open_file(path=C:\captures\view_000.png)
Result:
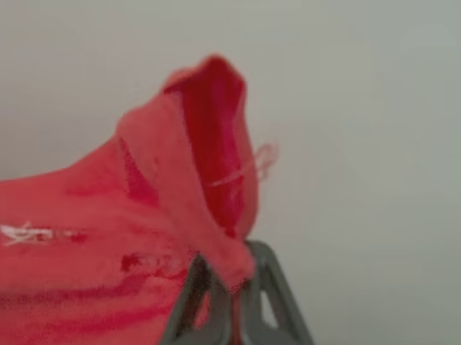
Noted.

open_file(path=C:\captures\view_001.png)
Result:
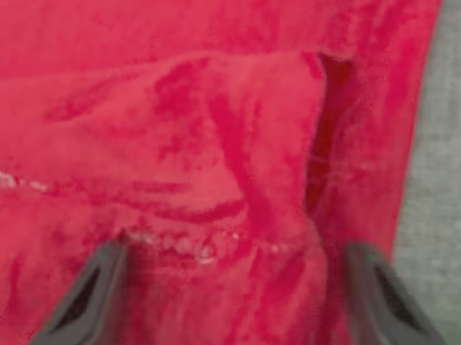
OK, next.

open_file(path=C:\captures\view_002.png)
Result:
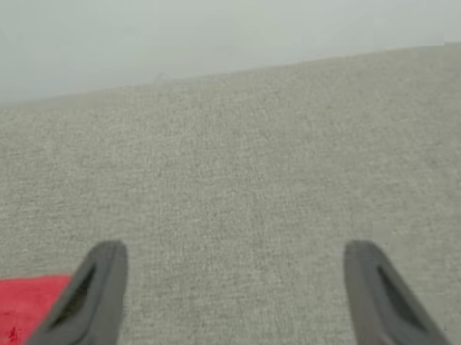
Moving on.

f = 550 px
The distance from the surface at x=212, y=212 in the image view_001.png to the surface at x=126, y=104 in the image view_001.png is 3cm.
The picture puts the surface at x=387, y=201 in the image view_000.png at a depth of 28cm.
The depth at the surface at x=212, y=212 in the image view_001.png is 10cm.
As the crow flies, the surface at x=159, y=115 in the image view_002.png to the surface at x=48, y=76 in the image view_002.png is 26cm.
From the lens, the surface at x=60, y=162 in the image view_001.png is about 11cm away.
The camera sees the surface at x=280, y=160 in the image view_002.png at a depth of 29cm.
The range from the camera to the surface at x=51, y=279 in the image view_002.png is 23cm.
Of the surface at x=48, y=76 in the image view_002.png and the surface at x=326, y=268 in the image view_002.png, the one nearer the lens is the surface at x=326, y=268 in the image view_002.png.
